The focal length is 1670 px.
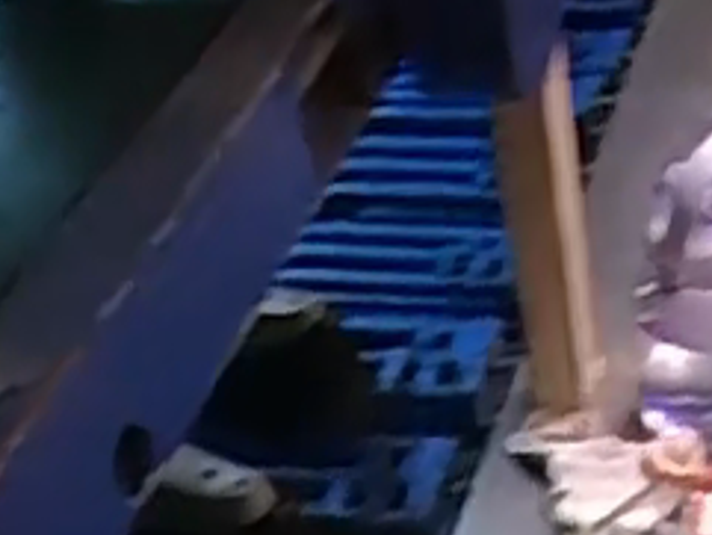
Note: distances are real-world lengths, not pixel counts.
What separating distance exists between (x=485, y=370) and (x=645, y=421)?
17.3cm

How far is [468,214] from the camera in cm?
154.9

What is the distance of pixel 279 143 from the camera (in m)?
0.819

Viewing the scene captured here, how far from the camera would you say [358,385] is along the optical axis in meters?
1.310

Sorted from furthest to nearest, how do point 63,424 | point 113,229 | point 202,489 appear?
point 202,489 → point 113,229 → point 63,424

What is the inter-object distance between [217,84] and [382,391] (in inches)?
22.21

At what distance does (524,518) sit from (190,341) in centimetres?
46.6

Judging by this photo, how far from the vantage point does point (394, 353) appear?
133.4cm

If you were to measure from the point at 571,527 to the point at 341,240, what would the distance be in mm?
401

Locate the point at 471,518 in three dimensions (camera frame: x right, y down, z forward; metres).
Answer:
(0.074, 0.164, 1.089)

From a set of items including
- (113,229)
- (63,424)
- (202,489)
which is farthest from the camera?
(202,489)

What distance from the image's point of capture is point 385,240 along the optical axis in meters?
1.446

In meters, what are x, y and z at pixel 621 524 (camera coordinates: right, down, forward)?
(0.170, 0.166, 1.066)

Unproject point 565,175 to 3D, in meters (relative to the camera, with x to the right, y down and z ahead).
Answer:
(0.131, -0.058, 1.050)

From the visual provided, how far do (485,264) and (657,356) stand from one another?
432mm

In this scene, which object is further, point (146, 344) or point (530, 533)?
point (530, 533)

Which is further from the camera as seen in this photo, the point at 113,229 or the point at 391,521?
the point at 391,521

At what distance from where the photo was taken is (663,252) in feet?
3.522

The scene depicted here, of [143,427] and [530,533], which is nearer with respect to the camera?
[143,427]

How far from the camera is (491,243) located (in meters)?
1.528

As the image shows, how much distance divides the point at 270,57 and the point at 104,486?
25.7 centimetres

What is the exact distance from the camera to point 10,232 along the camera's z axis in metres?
0.865

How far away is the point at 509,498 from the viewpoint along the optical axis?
3.617 feet
